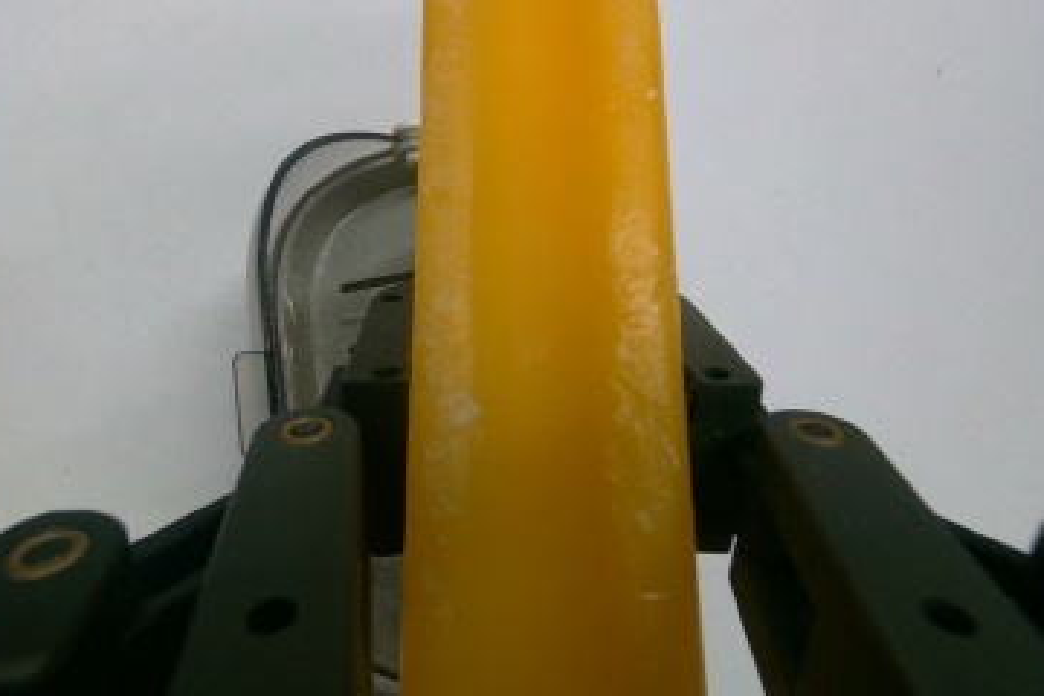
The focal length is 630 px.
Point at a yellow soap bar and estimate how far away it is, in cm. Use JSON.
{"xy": [549, 572], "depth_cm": 6.9}
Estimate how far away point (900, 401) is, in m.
0.212
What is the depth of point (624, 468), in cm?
7.2
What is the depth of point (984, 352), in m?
0.223
